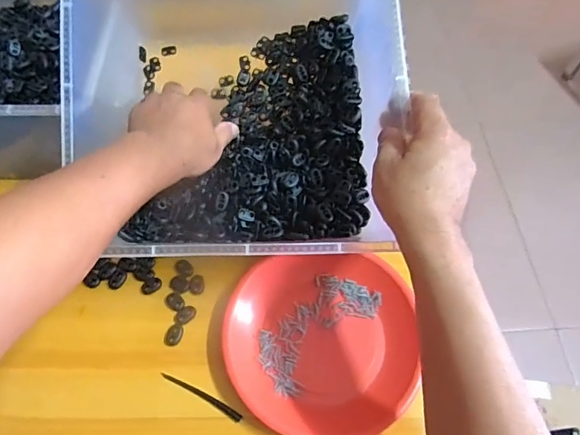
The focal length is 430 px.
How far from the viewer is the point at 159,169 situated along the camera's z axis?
0.369m

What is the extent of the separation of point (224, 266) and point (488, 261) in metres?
0.899

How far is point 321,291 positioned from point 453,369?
196mm

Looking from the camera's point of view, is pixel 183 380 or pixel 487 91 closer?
pixel 183 380

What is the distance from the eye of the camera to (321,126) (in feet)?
1.607

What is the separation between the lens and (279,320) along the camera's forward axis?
44.7 cm

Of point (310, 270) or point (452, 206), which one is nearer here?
point (452, 206)

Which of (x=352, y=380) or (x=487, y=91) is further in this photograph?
(x=487, y=91)

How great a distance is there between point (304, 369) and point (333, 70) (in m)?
0.329

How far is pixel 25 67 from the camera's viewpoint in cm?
53.3

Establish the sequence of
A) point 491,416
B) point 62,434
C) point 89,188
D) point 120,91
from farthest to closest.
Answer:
point 120,91 > point 62,434 > point 89,188 > point 491,416

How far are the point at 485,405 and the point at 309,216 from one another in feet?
0.764

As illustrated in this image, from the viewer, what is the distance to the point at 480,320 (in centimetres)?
28.3

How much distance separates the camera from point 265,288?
0.454 m

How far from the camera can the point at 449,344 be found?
28.7cm

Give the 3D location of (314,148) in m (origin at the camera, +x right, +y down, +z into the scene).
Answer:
(0.028, -0.077, 0.481)

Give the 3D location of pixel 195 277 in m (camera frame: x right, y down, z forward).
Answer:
(-0.105, 0.066, 0.474)

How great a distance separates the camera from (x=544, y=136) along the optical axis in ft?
3.425

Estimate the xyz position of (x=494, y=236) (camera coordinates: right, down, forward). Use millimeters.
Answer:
(532, 49, 1136)

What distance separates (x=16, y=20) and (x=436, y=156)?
58.8 centimetres

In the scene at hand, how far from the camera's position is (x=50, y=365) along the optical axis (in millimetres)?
416

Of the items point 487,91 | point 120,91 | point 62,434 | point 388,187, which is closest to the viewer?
point 388,187
